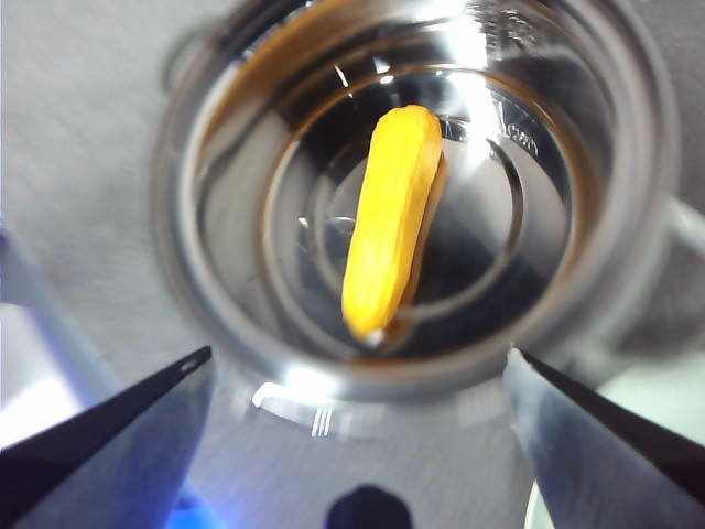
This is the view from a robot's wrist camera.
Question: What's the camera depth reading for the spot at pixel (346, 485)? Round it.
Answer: approx. 32 centimeters

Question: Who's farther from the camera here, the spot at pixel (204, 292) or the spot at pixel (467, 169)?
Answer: the spot at pixel (467, 169)

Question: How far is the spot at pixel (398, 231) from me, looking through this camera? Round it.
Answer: approx. 26 centimeters

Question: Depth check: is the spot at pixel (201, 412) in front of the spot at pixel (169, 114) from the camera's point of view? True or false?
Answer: true

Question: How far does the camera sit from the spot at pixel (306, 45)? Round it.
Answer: approx. 27 centimeters

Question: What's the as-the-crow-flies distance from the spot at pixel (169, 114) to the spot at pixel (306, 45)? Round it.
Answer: approx. 8 centimeters

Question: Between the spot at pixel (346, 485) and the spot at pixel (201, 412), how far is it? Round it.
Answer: approx. 25 centimeters

